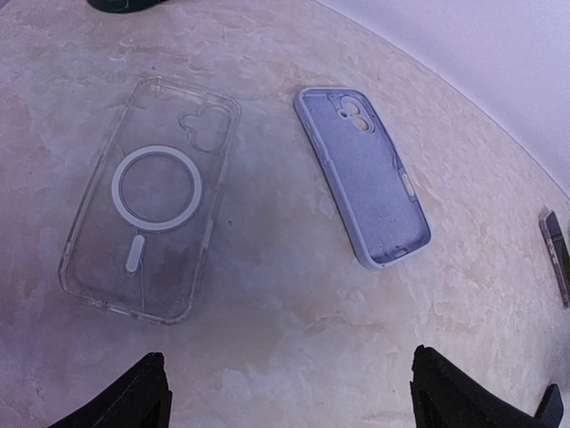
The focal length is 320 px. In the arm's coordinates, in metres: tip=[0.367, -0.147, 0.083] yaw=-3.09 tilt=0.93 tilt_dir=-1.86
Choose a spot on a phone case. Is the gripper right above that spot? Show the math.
Phone case: at (378, 205)
Where the gripper would land: (234, 358)
Gap right in the picture ≈ 0.107 m
Gap up in the picture ≈ 0.106 m
Picture right, in the arm's axes = (cos(yaw), sin(yaw)) = (cos(-3.09), sin(-3.09)) = (-0.999, -0.052)
Picture up, in the arm's axes = (-sin(yaw), cos(yaw)) = (0.052, -0.999)
Move = gap right × picture right + gap up × picture up = 0.107 × (-0.999, -0.052) + 0.106 × (0.052, -0.999) = (-0.101, -0.111) m
Target = tip + move = (0.367, -0.147) + (-0.101, -0.111) = (0.266, -0.258) m
Length of the move = √((-0.101)² + (-0.111)²) = 0.150 m
Lined up (within 0.02 m)? 0.150 ≥ 0.02, so no
